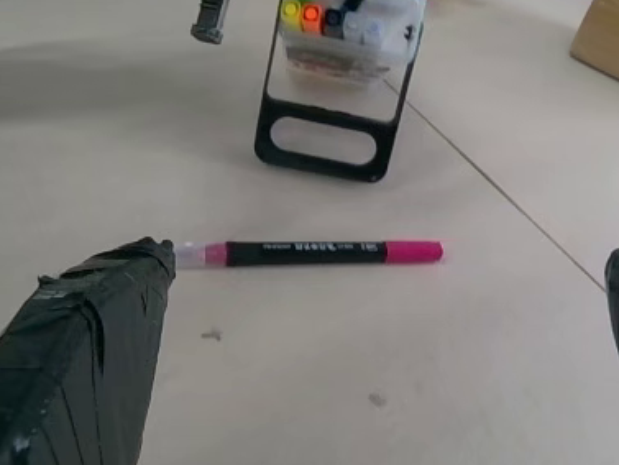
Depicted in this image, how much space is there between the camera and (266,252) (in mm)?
318

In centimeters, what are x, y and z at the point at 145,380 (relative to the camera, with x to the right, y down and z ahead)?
(-2.3, 2.1, 9.2)

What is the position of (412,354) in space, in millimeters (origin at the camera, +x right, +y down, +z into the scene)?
(47, 55, 294)

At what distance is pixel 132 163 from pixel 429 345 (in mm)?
184

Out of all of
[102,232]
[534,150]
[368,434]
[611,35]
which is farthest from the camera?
[611,35]

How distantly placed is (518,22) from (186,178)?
38.7cm

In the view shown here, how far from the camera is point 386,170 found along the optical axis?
1.215 feet

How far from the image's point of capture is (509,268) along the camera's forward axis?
34.9 cm

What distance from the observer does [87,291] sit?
0.254 ft

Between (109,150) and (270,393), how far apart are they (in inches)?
6.68

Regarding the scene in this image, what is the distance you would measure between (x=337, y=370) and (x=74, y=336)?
0.22 m

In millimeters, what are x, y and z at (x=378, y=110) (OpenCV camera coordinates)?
(41, -72, 380)

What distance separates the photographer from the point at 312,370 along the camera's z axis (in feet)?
0.91

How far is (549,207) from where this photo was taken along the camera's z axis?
393mm

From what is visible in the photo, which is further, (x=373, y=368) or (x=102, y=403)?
(x=373, y=368)

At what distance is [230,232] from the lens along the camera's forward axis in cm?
33.0

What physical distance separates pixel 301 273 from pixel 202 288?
0.05m

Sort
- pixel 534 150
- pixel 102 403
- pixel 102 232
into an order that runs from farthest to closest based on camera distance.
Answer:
pixel 534 150, pixel 102 232, pixel 102 403

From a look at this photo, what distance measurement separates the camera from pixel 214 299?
0.976 feet

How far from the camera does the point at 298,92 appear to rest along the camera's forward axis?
0.37 metres

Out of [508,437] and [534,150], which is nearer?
[508,437]

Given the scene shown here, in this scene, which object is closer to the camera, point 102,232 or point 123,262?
point 123,262

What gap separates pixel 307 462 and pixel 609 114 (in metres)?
0.39
